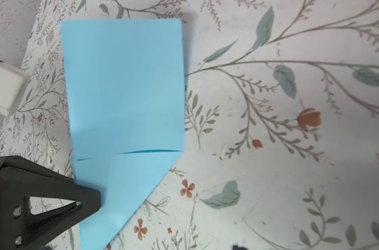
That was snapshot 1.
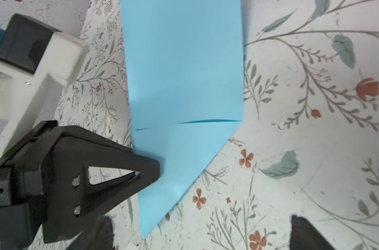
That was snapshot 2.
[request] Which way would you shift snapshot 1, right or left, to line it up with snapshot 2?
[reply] right
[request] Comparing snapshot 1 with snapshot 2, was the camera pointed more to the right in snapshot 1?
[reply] yes
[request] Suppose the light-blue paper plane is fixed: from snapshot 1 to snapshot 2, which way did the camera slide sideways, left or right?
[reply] left
